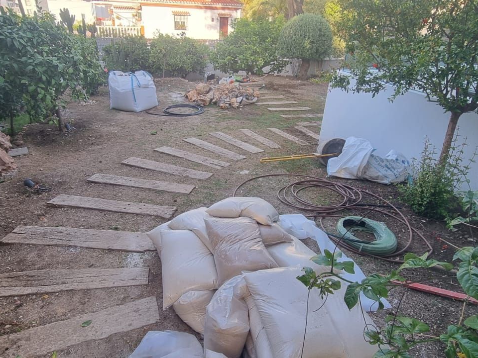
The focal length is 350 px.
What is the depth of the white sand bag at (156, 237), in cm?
294.3
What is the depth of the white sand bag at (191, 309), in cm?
215.2
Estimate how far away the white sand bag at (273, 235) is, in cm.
238.1
